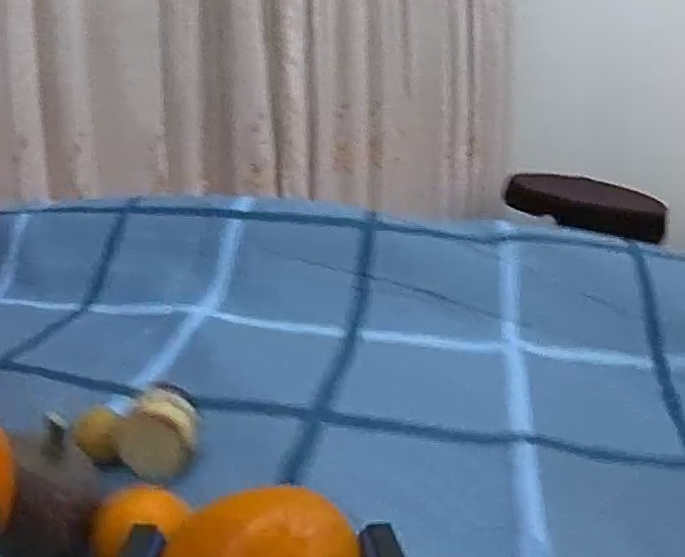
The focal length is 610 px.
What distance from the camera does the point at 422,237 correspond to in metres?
0.455

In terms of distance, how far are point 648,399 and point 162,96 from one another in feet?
4.123

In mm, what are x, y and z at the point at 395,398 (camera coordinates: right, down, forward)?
(29, 64, 324)

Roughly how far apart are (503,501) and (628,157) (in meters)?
2.475

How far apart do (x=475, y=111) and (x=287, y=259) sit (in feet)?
6.967

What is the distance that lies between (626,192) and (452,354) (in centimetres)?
206.6

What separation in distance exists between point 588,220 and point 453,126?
0.640 meters

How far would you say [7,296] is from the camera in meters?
0.465

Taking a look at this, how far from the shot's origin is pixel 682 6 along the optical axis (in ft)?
6.632

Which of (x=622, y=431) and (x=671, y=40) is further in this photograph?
(x=671, y=40)

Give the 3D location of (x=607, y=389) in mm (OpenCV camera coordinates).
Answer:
(162, 60, 341)

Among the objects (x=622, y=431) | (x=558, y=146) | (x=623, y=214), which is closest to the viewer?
(x=622, y=431)

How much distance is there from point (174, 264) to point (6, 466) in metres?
0.337

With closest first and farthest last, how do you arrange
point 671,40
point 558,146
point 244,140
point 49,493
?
point 49,493, point 244,140, point 671,40, point 558,146

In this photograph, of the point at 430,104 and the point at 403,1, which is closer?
the point at 403,1

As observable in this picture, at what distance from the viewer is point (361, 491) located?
0.815 feet

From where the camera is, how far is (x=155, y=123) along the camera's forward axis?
1.333 meters

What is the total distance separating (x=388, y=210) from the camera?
6.954ft

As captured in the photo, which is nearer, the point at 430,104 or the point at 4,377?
the point at 4,377

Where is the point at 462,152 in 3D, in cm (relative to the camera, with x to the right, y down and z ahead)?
(48.0, -50.9, 235.8)

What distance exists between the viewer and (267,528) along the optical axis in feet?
0.324

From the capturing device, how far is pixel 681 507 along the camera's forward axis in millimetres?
241

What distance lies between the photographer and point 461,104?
2286 millimetres
